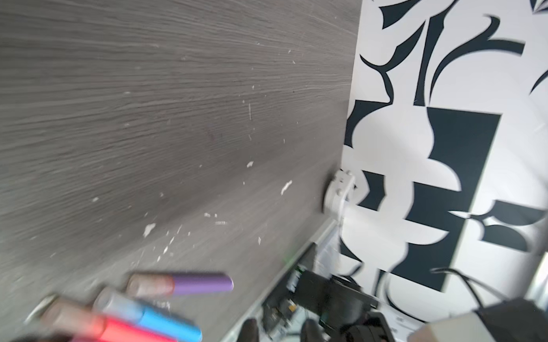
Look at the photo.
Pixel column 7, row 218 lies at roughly 139 mm from the camera.
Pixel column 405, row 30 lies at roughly 578 mm from the camera.
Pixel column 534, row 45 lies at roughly 481 mm from the camera.
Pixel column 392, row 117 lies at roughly 631 mm from the camera.
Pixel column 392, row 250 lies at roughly 709 mm from the camera.
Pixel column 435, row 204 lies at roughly 627 mm from the camera.
